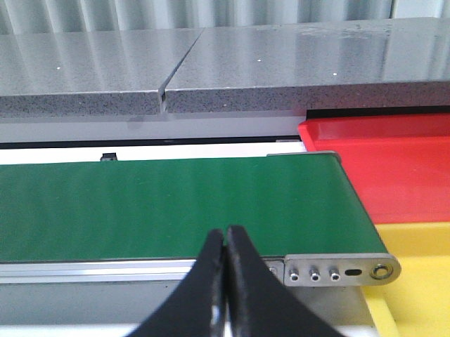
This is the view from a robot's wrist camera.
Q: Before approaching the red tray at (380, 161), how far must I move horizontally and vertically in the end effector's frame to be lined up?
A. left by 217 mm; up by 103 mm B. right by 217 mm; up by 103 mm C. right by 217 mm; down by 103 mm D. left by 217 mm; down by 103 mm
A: C
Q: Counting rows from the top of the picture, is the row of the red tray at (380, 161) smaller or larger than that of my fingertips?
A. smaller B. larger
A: A
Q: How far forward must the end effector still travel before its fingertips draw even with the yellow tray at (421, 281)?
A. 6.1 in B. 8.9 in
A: A
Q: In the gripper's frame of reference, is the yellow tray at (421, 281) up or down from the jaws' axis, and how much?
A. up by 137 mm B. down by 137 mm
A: B
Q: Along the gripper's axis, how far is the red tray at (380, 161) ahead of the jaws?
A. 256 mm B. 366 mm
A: B
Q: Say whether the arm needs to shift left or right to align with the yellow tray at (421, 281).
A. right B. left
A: A
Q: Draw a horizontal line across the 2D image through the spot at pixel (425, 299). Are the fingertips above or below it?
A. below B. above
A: B
